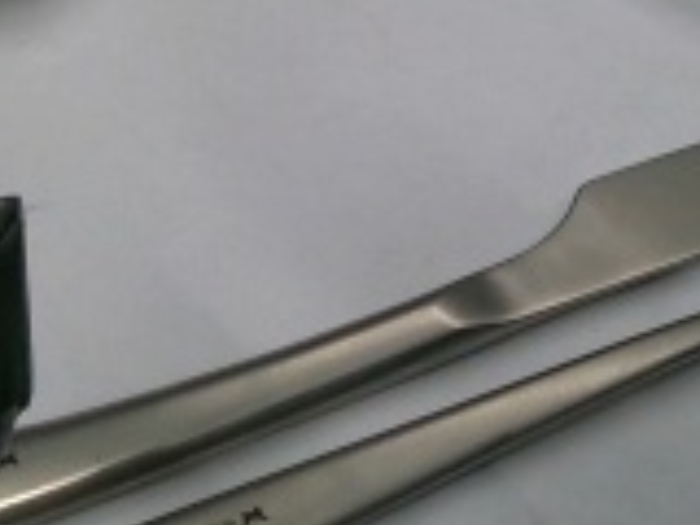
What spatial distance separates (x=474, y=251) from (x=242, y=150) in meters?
0.049

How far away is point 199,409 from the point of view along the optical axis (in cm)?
14.4

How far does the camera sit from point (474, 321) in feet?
0.493

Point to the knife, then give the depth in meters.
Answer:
(522, 308), 0.151 meters

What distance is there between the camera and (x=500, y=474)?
0.455 feet

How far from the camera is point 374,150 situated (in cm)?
17.7

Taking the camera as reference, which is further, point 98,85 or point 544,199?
point 98,85

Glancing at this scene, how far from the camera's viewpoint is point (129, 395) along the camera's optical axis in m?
0.150

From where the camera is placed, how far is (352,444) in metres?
0.143

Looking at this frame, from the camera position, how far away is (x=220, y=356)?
0.153 meters

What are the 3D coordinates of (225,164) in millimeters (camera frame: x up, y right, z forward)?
(19, -24, 177)

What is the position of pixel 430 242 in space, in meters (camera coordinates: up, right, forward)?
(0.004, 0.014, 0.164)

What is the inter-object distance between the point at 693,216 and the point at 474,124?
4.3 cm

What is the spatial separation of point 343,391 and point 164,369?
0.095 ft

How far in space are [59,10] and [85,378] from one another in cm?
9.7

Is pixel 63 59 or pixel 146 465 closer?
pixel 146 465

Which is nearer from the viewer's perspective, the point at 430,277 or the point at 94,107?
the point at 430,277

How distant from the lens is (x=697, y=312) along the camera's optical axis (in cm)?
15.0
